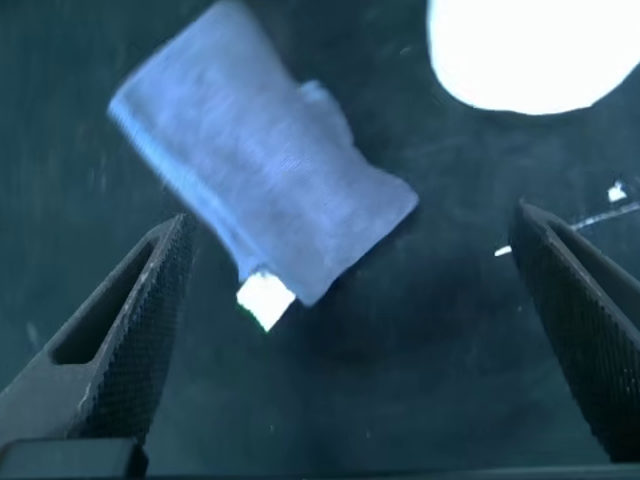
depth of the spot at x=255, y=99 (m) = 0.185
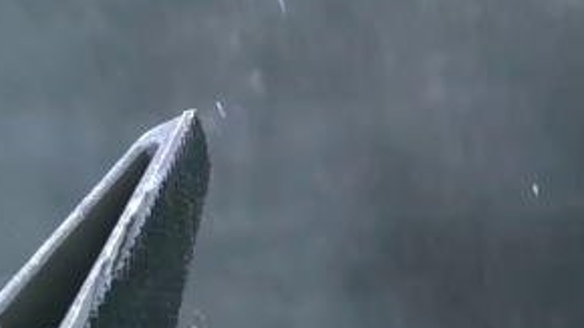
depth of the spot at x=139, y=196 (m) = 0.101
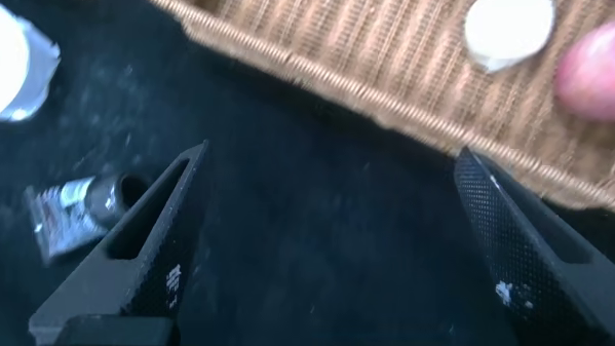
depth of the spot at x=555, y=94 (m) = 0.271
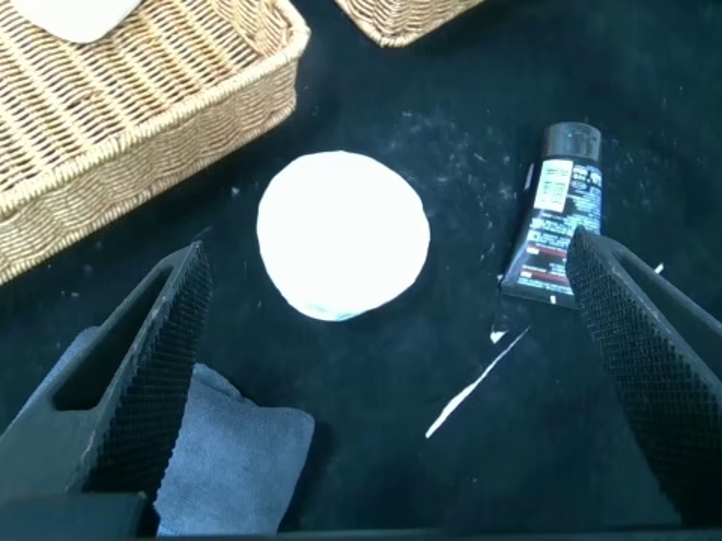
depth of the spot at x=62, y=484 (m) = 0.061
